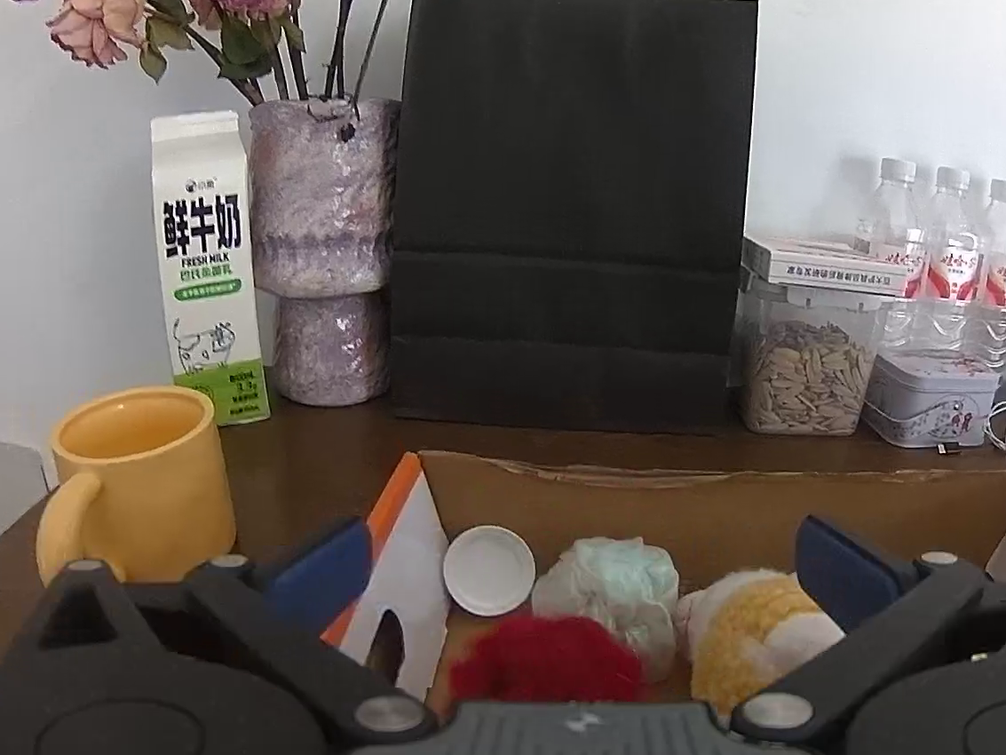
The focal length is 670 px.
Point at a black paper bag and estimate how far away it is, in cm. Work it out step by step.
Position in the image: (572, 142)
Endpoints: (399, 143), (747, 170)
Span in pixels = √((747 − 399)² + (170 − 143)²) = 349 px
True span ≈ 24.7 cm
Depth = focal length × true span ÷ span in pixels = 670 × 24.7 ÷ 349 = 47.4 cm
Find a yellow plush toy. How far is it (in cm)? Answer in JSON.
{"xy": [745, 631], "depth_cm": 18.0}
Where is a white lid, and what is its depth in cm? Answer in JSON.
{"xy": [488, 568], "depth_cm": 28.3}
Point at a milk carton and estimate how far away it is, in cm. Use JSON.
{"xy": [197, 150], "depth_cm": 39.5}
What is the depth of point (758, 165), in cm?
55.8
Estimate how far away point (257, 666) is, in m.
0.068
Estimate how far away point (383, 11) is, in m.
0.470
